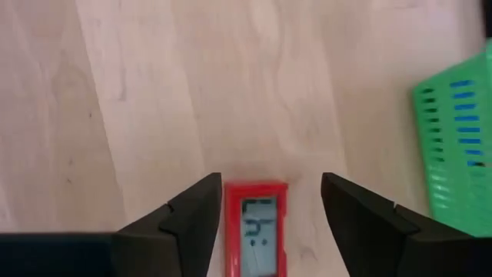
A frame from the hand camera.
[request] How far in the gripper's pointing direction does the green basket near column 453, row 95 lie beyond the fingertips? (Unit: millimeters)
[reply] 53mm.
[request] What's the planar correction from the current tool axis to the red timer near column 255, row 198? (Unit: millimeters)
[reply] 6mm to the left; 27mm down.
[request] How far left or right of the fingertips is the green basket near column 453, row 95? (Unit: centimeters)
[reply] 11cm to the right.
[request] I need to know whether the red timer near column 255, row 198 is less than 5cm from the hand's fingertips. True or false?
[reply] True.
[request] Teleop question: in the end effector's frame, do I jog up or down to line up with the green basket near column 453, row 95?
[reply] Up.
